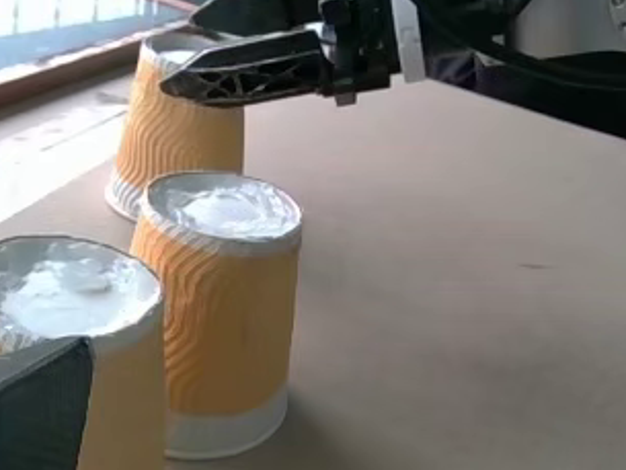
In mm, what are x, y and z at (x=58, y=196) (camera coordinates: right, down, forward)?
(-135, -20, 433)

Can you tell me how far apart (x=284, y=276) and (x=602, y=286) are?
255 mm

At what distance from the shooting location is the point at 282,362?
0.295m

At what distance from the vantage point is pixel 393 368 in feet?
1.155

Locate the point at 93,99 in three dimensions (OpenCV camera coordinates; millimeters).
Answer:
(-150, -92, 563)

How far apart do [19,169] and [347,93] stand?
0.671 ft

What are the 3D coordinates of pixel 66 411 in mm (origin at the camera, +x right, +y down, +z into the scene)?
(-28, 20, 90)

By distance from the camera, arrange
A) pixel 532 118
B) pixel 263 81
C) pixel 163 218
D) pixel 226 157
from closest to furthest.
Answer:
pixel 163 218 < pixel 263 81 < pixel 226 157 < pixel 532 118

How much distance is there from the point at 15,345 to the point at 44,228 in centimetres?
21.1

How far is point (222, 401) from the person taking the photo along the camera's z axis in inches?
10.97

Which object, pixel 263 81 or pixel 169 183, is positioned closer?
pixel 169 183

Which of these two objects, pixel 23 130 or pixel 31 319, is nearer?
pixel 31 319

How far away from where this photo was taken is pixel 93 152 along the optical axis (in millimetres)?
489

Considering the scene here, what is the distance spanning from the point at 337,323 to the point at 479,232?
15.3 cm

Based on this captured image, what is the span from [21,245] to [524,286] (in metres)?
0.294

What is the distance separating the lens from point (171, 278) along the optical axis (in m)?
0.265

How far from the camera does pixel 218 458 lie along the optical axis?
0.284m

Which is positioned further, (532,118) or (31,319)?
(532,118)

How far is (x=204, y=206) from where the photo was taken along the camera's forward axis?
0.277 m

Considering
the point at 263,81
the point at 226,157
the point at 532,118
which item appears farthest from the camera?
the point at 532,118

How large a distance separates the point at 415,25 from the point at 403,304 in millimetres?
136

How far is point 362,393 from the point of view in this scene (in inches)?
13.11

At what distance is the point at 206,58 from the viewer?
1.196 ft
